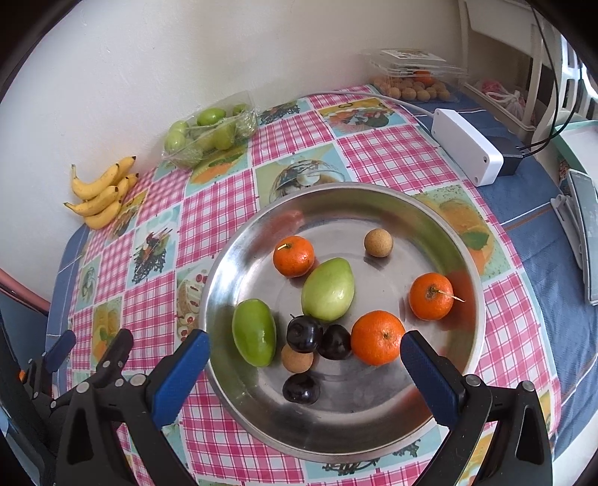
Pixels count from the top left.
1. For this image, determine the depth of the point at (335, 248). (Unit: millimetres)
218 millimetres.
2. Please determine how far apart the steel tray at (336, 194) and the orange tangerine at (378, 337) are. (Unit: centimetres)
13.7 centimetres.
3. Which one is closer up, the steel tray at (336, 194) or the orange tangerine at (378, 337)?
The orange tangerine.
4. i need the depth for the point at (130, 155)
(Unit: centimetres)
39.1 centimetres.
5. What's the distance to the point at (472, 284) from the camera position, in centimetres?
13.9 centimetres.
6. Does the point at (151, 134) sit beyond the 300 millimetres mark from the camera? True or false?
True.
